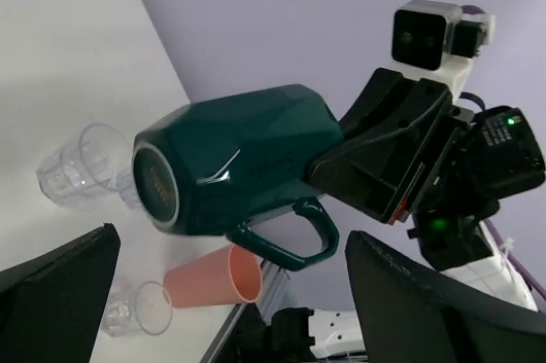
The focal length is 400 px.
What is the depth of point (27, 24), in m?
0.53
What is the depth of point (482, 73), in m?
0.69
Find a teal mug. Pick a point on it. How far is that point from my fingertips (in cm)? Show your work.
Where the fingertips would meet: at (230, 236), depth ≈ 14.9 cm
Teal mug: at (219, 166), depth ≈ 19.1 cm
Forward = object depth - fingertip depth = 19.1 - 14.9 = 4.2 cm
Right of the fingertips ≈ -0.7 cm
Down from the fingertips ≈ -2.8 cm
Total distance = √(forward² + right² + down²) = √(4.2² + (-0.7)² + (-2.8)²) = 5.1 cm
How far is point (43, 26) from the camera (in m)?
0.56
